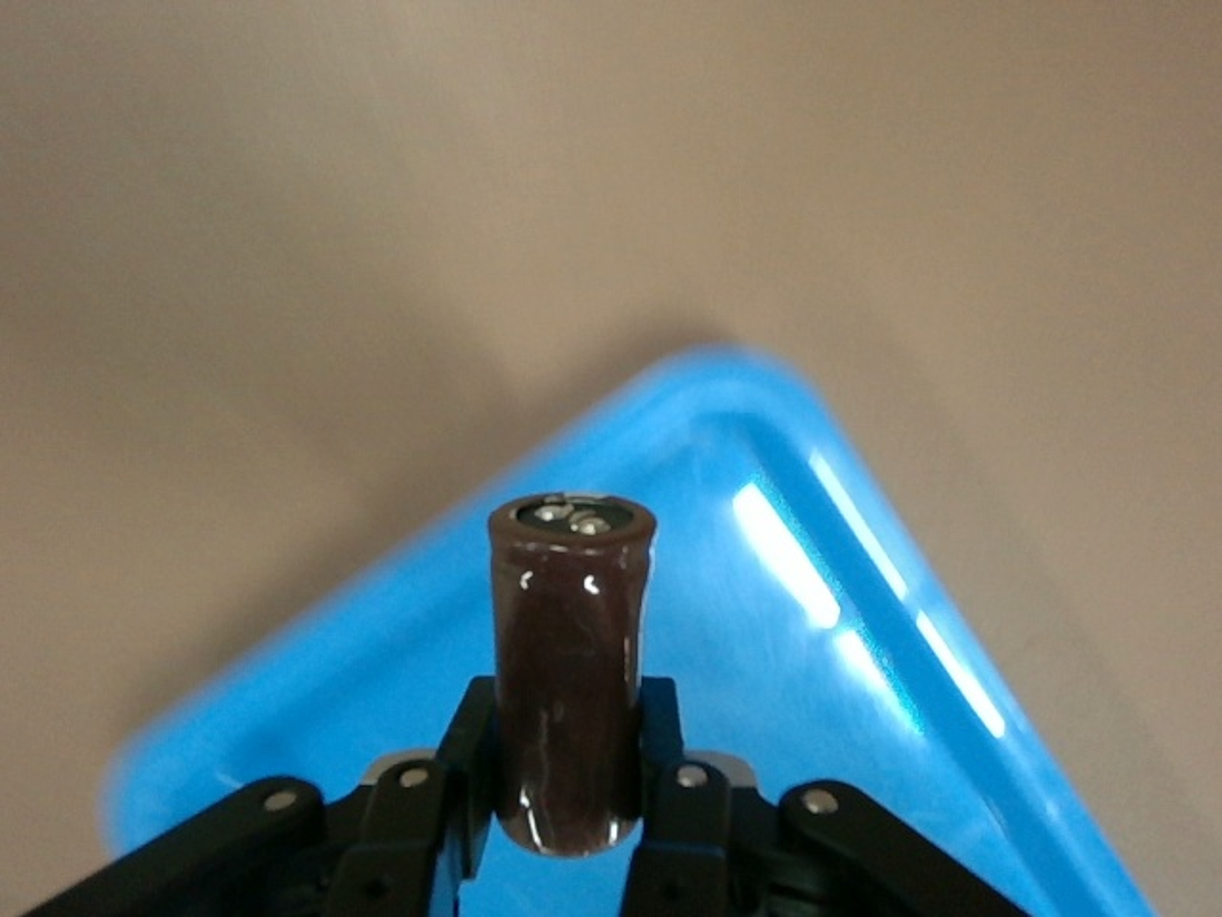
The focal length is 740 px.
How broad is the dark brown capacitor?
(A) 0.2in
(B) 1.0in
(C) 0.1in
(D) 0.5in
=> B
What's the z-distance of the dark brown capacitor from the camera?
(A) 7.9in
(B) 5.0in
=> B
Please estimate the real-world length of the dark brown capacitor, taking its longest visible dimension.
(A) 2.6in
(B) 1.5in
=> A
